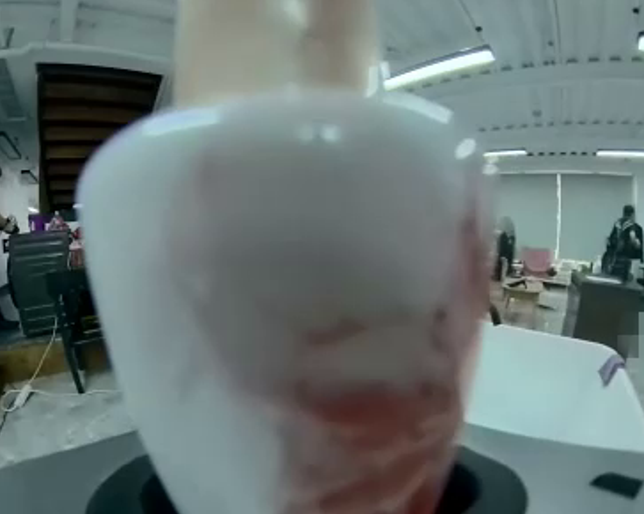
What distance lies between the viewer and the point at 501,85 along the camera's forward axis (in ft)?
8.358

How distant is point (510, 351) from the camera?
3.636ft

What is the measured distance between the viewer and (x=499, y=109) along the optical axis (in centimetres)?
344.2

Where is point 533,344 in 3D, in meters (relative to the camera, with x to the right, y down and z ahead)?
(1.036, 0.401, 1.072)

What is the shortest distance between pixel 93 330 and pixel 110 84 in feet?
8.003

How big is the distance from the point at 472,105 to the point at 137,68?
13.738 feet

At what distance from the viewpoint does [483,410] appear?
1101mm

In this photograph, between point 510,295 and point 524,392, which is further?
point 510,295

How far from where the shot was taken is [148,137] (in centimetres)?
9.0

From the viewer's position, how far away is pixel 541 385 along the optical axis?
994 millimetres

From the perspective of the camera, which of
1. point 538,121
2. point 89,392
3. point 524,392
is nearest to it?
point 524,392

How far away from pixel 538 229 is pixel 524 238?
15.29 inches

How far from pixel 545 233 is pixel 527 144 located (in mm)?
2090

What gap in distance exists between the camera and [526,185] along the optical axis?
536.0 centimetres

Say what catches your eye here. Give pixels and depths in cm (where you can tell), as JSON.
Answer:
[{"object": "bottle", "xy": [297, 302]}, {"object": "bathtub", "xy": [545, 380], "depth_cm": 99.1}]

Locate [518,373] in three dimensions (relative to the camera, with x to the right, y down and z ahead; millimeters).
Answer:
(968, 540, 1064)

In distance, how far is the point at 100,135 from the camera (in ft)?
7.881

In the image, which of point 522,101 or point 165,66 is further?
point 522,101
